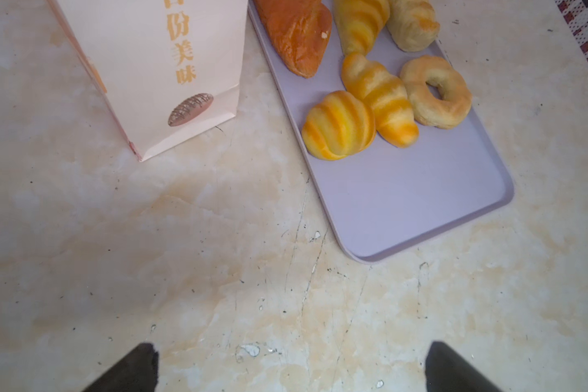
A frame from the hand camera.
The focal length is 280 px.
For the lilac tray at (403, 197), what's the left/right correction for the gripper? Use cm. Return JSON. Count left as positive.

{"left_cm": -13.6}

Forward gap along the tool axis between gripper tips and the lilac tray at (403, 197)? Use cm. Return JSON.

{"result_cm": 23.3}

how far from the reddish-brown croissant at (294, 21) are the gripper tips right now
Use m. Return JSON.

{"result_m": 0.332}

